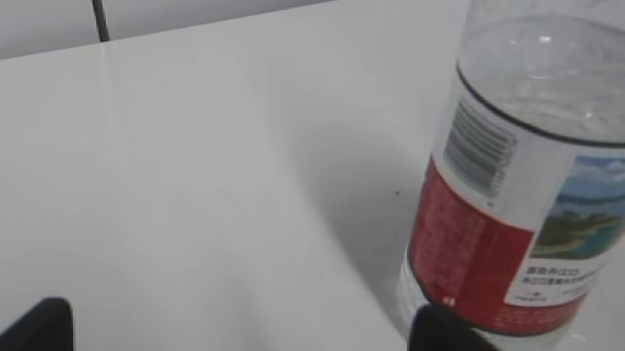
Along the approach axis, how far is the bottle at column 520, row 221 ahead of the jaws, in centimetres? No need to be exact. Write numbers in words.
five centimetres
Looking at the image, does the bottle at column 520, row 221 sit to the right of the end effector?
yes
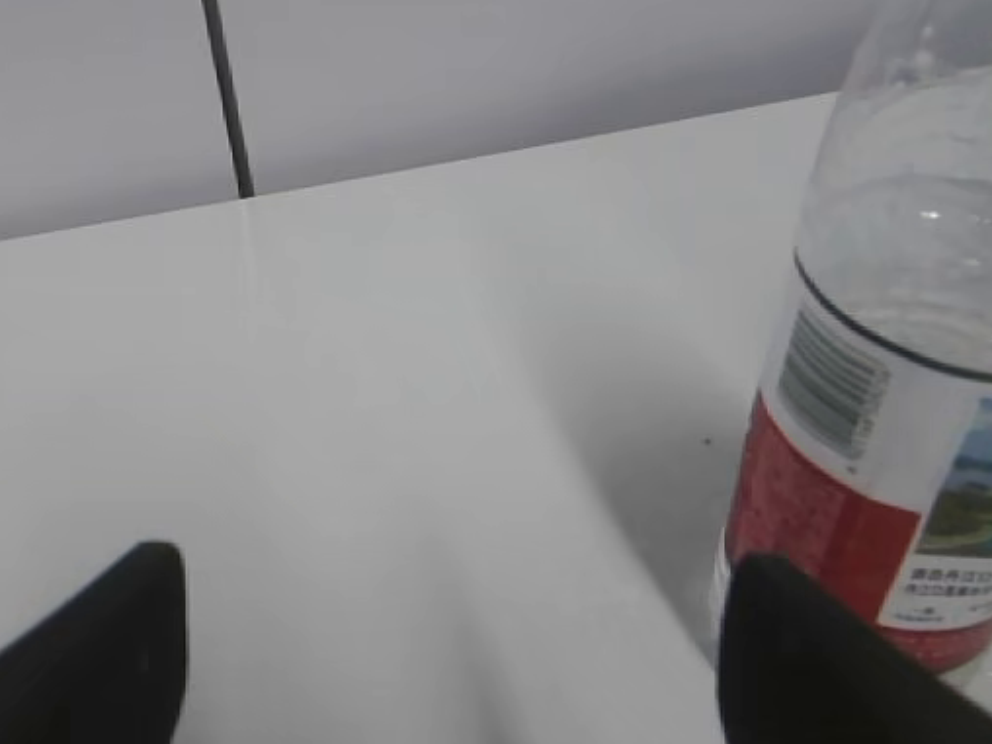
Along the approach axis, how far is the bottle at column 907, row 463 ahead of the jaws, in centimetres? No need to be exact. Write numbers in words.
five centimetres
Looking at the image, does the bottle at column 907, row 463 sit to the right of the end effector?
yes
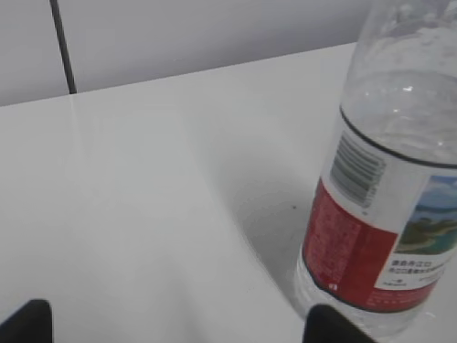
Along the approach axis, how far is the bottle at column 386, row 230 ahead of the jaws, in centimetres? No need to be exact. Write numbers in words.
six centimetres
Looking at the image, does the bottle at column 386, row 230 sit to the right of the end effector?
yes
